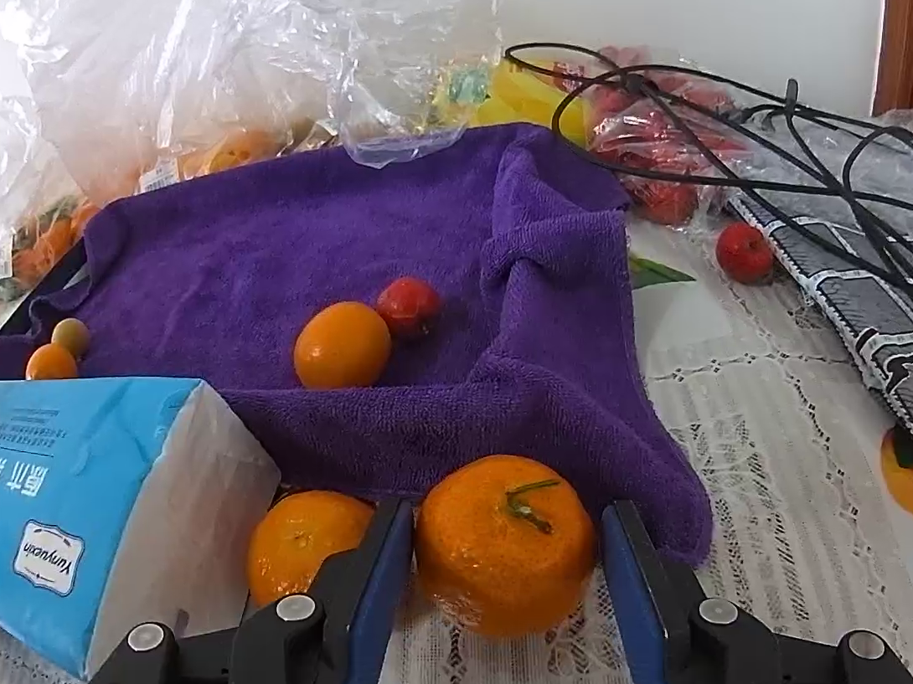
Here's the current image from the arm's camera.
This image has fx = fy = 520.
Question: If the wrist camera rolled 180 degrees about its lens axis, on which side of the mandarin at (503, 542) would the red fruit at (745, 258) appear, right or left?
Answer: Left

Question: After rotating the picture half a turn, is the mandarin at (503, 542) on the right or left of the red fruit at (745, 258)?
Answer: Right

